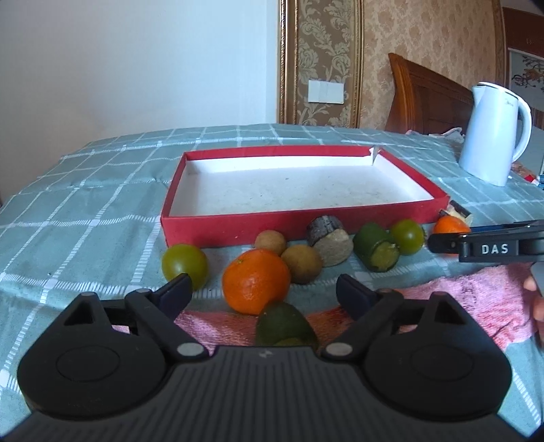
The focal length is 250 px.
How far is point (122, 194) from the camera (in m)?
0.310
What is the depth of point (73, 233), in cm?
22.7
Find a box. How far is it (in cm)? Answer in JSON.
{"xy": [225, 195], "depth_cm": 30.1}
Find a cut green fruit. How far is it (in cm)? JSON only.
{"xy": [374, 246], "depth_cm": 18.6}
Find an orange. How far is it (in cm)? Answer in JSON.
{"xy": [257, 278], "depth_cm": 14.4}
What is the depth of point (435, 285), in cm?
14.9
